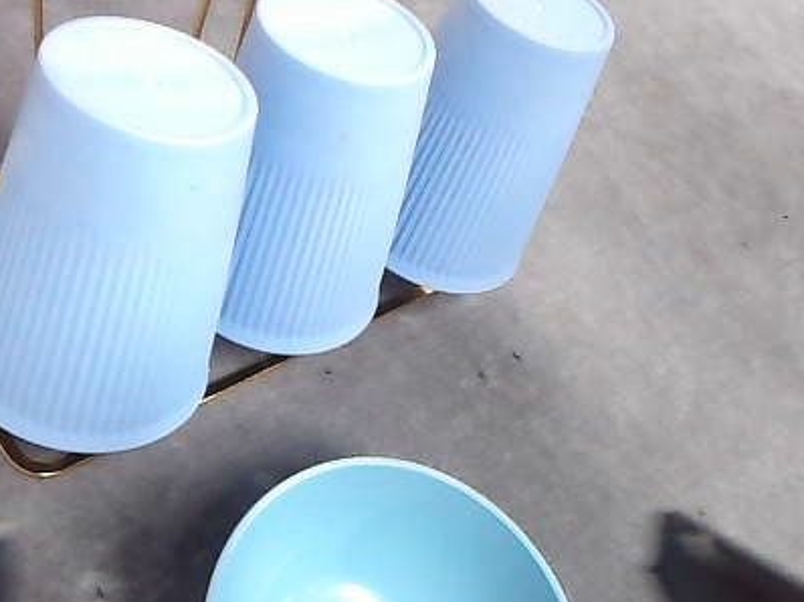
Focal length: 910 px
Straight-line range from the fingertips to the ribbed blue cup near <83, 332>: 15.1 cm.
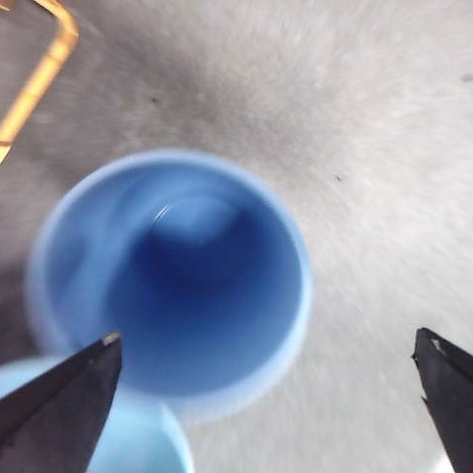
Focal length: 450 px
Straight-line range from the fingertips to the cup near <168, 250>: 12.7 cm.
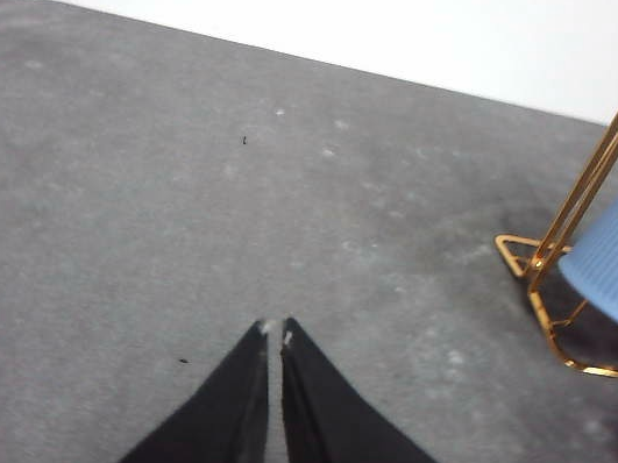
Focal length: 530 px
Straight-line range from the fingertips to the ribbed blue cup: 24.0 cm.
